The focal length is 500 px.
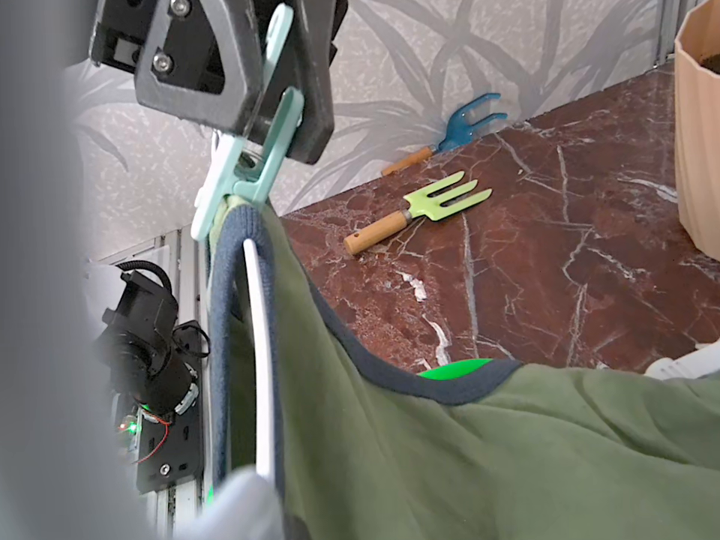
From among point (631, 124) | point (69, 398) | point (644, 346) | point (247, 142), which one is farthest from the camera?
point (631, 124)

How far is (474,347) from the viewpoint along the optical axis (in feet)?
1.717

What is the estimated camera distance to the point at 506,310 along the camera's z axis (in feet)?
1.791

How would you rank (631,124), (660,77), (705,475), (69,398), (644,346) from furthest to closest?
(660,77), (631,124), (644,346), (705,475), (69,398)

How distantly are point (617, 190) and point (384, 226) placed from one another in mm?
256

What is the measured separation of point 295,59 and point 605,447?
0.850ft

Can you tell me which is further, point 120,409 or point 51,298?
point 120,409

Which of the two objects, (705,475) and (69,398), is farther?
(705,475)

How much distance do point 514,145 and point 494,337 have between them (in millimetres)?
303

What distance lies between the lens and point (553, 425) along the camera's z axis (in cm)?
32.7

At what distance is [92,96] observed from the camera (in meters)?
0.629

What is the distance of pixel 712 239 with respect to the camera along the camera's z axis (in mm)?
516

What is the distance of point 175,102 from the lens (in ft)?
0.566

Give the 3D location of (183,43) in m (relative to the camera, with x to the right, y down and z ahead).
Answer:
(-0.067, -0.079, 0.177)

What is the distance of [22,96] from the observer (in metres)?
0.070

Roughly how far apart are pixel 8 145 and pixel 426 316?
509 mm

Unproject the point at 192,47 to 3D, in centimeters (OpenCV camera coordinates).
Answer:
(-6.3, -7.8, 17.8)

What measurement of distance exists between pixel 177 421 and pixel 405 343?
253mm

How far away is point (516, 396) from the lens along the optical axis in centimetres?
35.5

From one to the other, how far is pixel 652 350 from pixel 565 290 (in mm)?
88

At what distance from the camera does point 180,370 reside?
52.4 centimetres

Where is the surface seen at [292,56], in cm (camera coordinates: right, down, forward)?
(-2.6, -7.2, 17.8)

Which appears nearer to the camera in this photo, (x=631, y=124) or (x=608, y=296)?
(x=608, y=296)
